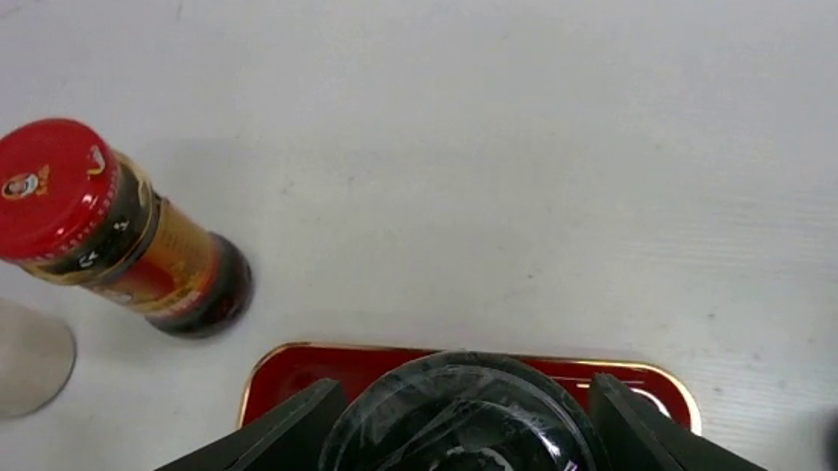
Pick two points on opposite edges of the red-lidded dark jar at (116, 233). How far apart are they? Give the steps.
Physical size ~ 6.0 cm
Opposite edges: (92, 291), (142, 172)
Size in pixels = sqrt((142 - 92)**2 + (291 - 172)**2) = 129 px
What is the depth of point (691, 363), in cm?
32.2
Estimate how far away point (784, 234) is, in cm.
33.9
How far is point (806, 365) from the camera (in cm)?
31.5
